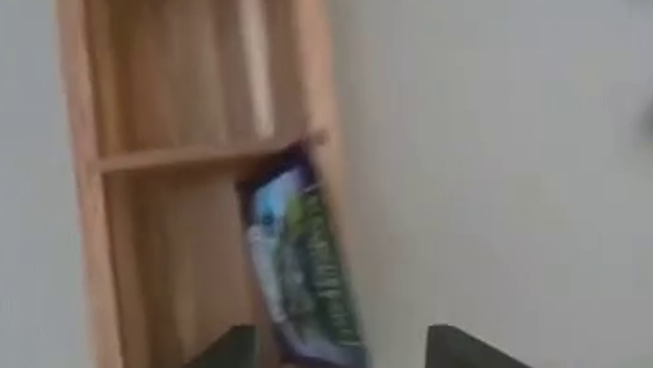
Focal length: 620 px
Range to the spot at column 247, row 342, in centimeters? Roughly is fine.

9 centimeters.

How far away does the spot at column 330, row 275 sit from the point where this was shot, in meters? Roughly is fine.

0.16 meters.

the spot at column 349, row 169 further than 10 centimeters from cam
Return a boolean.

True

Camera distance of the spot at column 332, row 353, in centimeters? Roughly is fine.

16 centimeters.

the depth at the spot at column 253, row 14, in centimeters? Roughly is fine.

22 centimeters.

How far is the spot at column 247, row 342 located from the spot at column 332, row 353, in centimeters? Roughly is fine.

7 centimeters.

